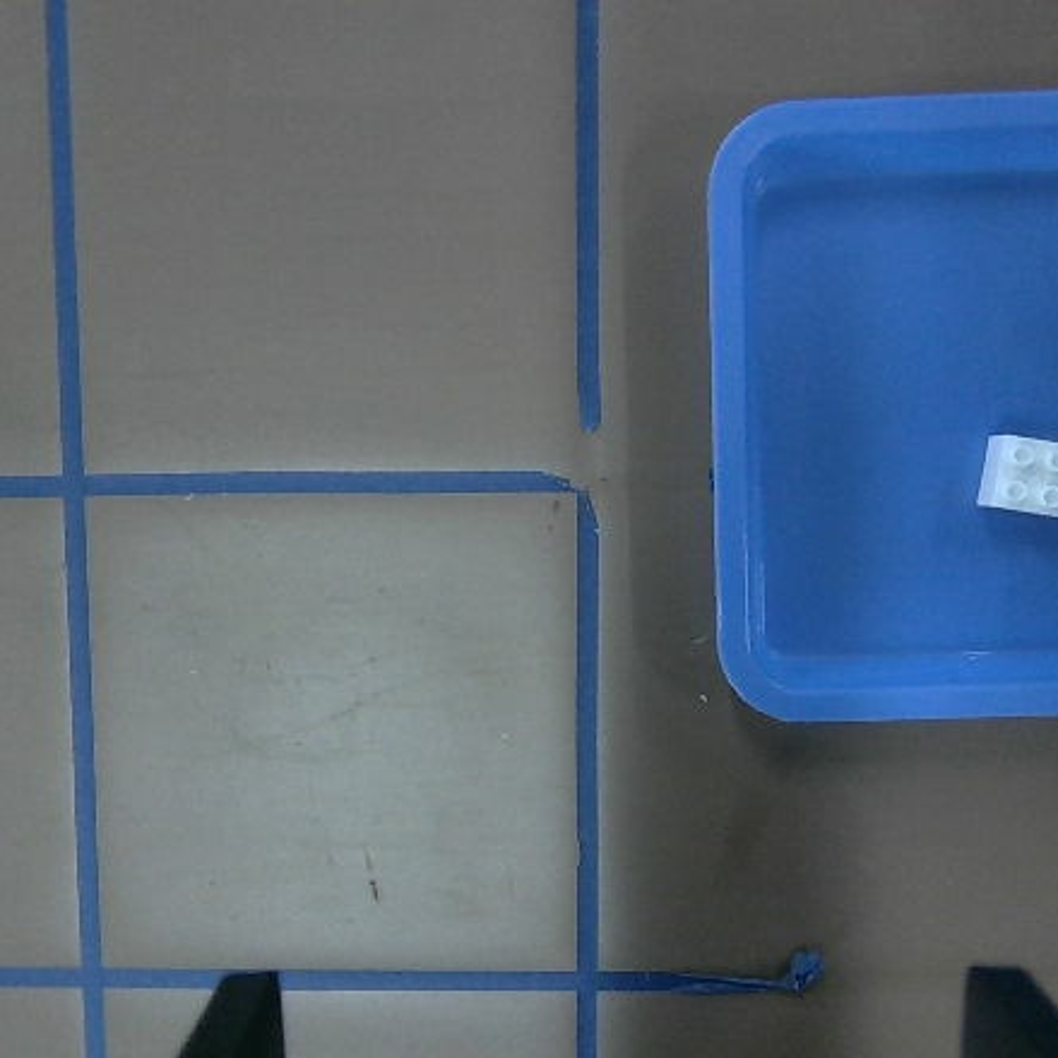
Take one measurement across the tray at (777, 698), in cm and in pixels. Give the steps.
Physical size: about 26.4 cm
Edge pixels: (1004, 93), (1017, 714)
Size in the image = sqrt((1017 - 1004)^2 + (714 - 93)^2) = 621 px
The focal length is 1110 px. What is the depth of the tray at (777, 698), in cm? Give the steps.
Depth = focal length * physical size / size in the image = 1110 * 26.4 / 621 = 47.2 cm
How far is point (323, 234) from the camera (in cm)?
50.9
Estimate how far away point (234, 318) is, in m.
0.514
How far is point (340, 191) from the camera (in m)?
0.508
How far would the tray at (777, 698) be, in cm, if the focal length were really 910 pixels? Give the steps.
Depth = focal length * physical size / size in the image = 910 * 26.4 / 621 = 38.7 cm
